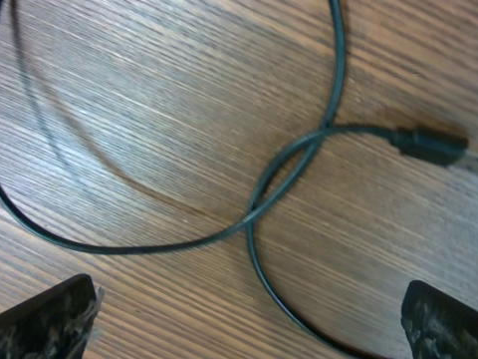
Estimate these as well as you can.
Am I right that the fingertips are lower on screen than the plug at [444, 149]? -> Yes.
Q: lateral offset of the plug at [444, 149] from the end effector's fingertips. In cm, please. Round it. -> Something like 7 cm right.
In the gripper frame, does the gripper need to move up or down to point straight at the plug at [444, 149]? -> Shift up.
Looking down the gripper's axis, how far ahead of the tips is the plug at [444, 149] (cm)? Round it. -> Approximately 4 cm.
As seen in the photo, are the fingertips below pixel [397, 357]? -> No.
